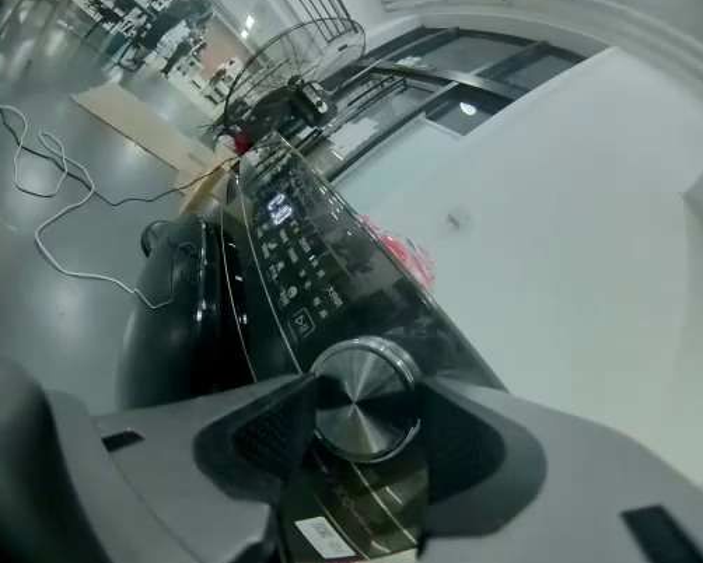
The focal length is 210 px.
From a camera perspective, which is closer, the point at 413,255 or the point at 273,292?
the point at 273,292

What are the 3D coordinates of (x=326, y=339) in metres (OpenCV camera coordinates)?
(-0.015, 0.035, 0.125)

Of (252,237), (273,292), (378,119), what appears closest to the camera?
(273,292)

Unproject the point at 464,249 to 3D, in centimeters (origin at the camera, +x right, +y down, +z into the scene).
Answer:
(49.2, -13.8, 84.2)

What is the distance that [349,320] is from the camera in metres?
0.125

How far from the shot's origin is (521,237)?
2.381 feet

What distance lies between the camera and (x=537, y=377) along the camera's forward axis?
565 millimetres

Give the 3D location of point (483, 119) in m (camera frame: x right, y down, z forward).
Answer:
(1.169, -1.473, 1.404)

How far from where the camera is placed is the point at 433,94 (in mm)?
1563

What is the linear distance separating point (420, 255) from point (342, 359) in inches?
15.11

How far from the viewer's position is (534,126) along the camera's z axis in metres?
0.789

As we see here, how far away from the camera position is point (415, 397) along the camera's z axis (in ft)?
0.291

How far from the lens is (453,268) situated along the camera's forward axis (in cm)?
84.6

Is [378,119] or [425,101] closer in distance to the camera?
[425,101]

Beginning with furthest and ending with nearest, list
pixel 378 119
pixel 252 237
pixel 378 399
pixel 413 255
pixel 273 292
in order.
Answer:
pixel 378 119 → pixel 413 255 → pixel 252 237 → pixel 273 292 → pixel 378 399

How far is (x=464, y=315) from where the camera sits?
0.770m

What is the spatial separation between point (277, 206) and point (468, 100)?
2.464 metres

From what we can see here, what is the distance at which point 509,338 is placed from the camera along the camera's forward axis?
0.659 meters

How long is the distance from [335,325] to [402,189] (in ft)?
3.648

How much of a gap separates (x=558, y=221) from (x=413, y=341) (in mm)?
1049

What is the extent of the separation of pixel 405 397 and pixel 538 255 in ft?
3.118

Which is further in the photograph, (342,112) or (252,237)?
(342,112)

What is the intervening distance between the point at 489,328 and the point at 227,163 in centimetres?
152.2
